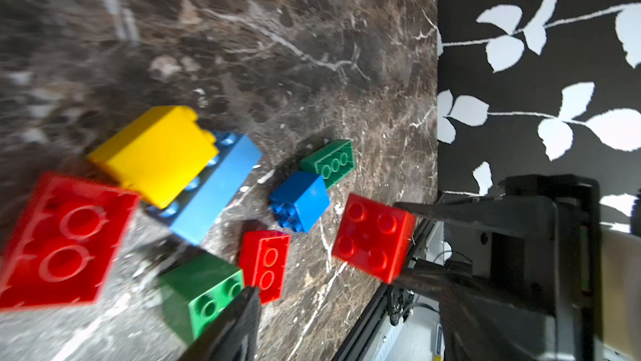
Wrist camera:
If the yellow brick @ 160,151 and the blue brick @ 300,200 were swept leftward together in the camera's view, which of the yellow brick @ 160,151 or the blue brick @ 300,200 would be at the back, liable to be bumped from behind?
the blue brick
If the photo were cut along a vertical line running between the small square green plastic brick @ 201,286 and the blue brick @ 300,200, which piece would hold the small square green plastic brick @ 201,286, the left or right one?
left
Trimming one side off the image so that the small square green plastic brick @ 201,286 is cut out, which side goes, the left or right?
left
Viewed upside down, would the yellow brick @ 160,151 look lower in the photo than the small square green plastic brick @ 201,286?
yes
